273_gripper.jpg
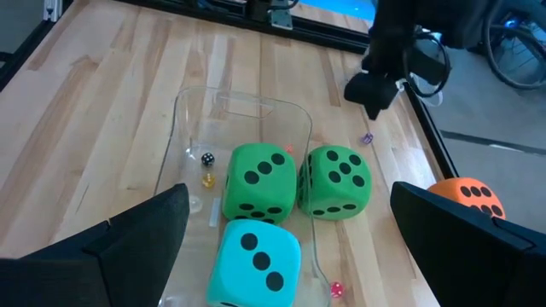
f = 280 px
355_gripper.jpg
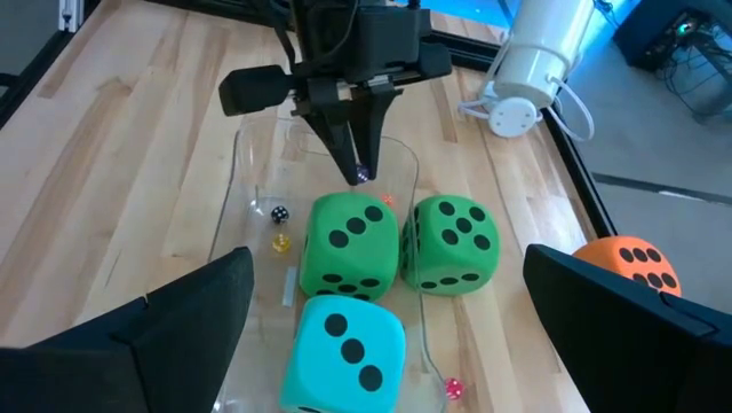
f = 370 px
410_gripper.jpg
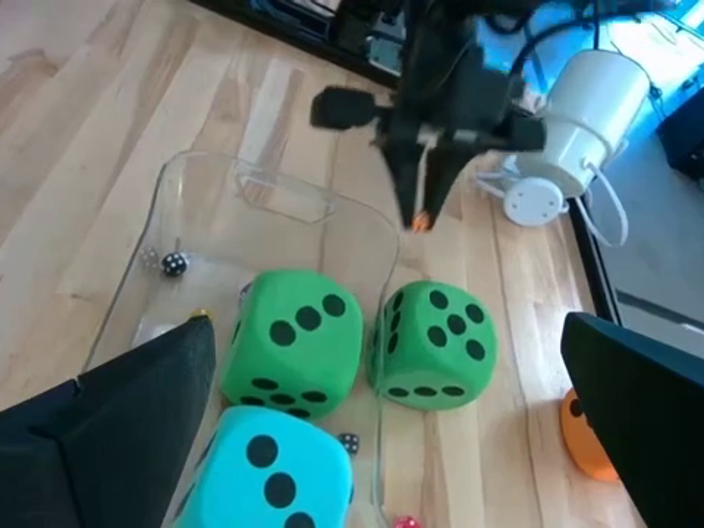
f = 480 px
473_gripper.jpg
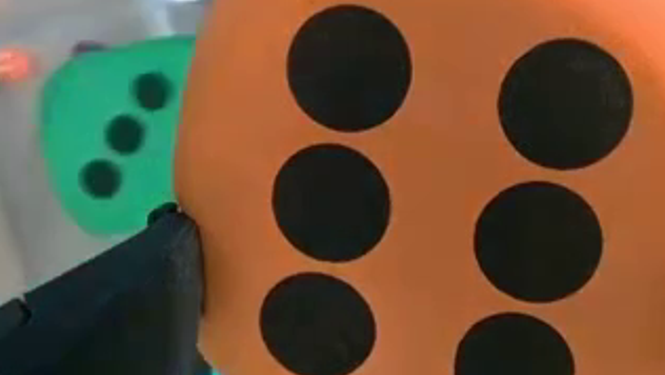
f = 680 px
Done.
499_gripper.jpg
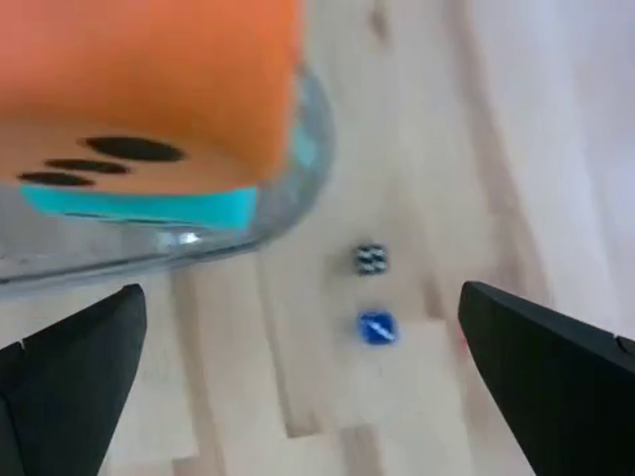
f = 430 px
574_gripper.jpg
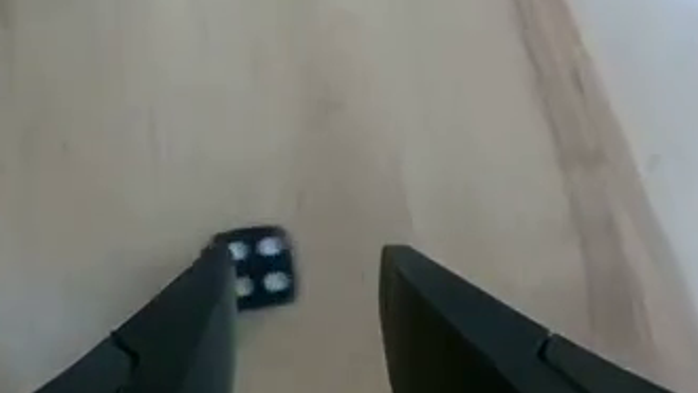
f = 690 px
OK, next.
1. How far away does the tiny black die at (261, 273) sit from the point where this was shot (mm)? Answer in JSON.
{"value_mm": 114}
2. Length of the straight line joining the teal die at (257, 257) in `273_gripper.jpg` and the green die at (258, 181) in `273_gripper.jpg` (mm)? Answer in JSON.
{"value_mm": 82}
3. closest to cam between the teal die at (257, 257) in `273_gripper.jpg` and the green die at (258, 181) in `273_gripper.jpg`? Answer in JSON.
{"value": "teal die"}
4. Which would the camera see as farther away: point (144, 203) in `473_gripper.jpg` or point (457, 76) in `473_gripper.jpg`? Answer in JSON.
{"value": "point (144, 203) in `473_gripper.jpg`"}
